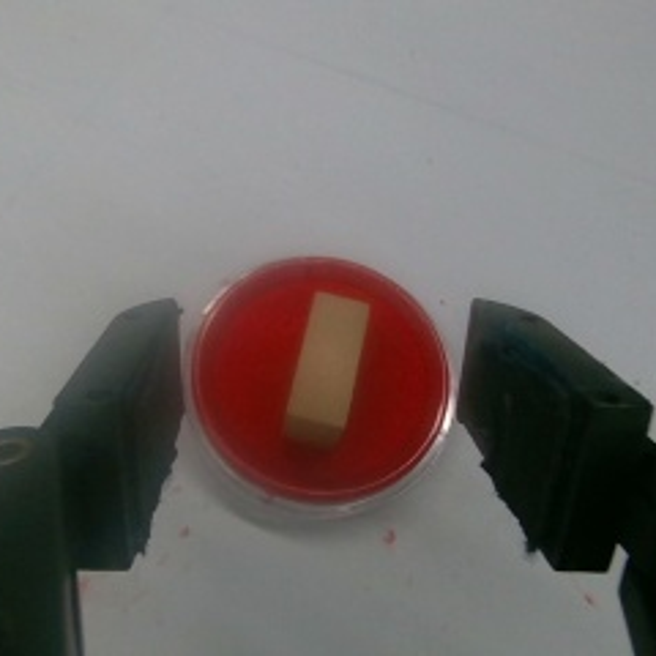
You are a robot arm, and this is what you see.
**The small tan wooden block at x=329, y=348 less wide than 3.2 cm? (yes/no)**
Yes.

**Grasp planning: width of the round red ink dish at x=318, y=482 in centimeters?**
Roughly 7.5 cm.

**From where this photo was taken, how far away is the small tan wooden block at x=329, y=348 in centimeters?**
Roughly 15.0 cm.

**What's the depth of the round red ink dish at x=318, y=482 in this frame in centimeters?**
Roughly 15.9 cm.

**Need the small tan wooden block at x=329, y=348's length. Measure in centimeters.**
Roughly 3.9 cm.

